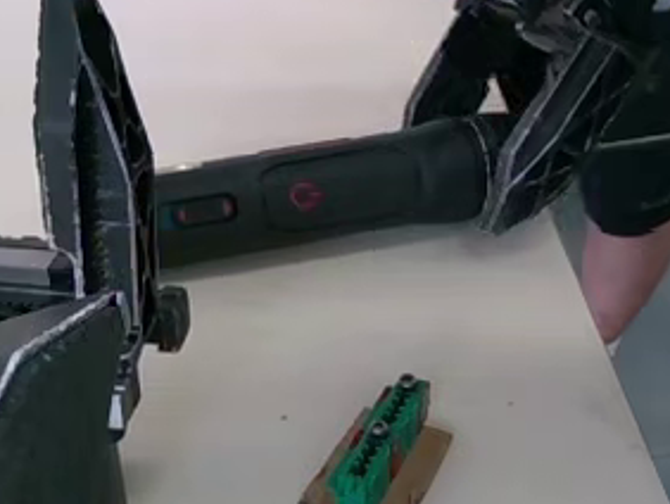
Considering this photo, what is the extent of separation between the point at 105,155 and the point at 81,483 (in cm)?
9.8

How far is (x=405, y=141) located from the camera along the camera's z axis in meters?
0.340

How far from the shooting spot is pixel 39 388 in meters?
0.078

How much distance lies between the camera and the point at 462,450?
0.850ft

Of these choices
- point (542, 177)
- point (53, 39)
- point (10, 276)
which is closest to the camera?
point (53, 39)

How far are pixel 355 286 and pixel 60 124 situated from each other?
171 millimetres

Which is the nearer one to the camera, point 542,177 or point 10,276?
point 10,276

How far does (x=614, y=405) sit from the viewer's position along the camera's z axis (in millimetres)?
273

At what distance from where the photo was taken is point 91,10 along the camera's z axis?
0.173 meters

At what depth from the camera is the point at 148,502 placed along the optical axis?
0.243 metres

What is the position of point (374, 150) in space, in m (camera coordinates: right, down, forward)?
(0.014, -0.036, 0.337)

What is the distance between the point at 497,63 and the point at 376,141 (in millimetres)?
63

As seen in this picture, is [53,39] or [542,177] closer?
[53,39]

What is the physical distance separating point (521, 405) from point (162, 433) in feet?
0.340

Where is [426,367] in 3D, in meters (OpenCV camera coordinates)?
(0.028, 0.036, 0.290)

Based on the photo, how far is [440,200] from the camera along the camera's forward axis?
1.113 ft

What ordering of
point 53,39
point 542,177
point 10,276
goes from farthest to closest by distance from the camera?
point 542,177, point 10,276, point 53,39

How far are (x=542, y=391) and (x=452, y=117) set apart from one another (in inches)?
5.30

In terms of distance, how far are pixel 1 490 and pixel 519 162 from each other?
10.82 inches

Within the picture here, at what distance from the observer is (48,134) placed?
169 mm

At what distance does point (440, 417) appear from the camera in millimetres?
271

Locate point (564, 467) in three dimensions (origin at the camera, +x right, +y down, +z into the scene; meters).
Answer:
(0.062, 0.059, 0.253)
